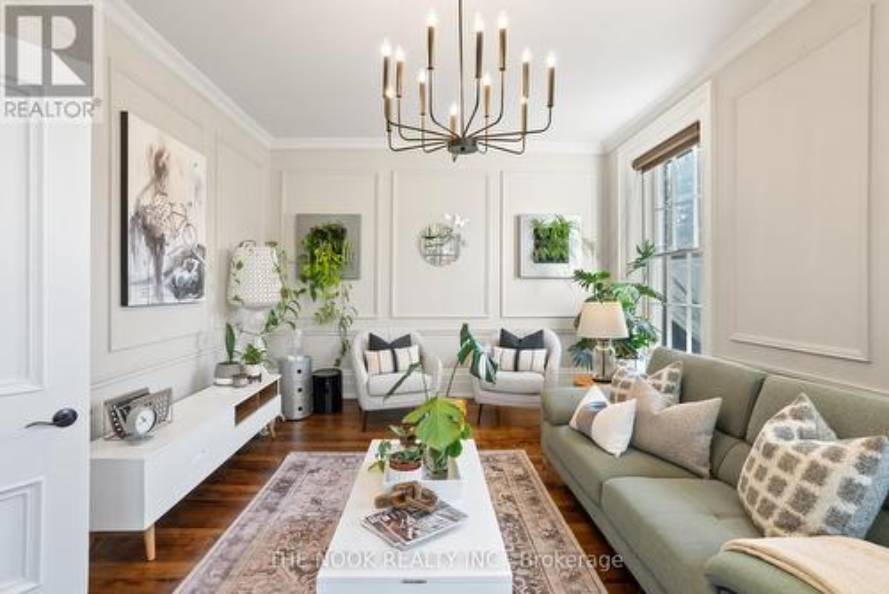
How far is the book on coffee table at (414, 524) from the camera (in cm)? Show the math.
Endpoints: (370, 531), (467, 517)
Actual size ≈ 36.0 cm
Apparent size = √((467 − 370)² + (531 − 517)²) = 98 px
Focal length ≈ 440 px
Depth = focal length × actual size ÷ apparent size = 440 × 36.0 ÷ 98 = 161.6 cm
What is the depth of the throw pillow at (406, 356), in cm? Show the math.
Endpoints: (404, 347), (404, 371)
Actual size ≈ 23.3 cm
Apparent size = 371 − 347 = 24 px
Depth = focal length × actual size ÷ apparent size = 440 × 23.3 ÷ 24 = 427.2 cm
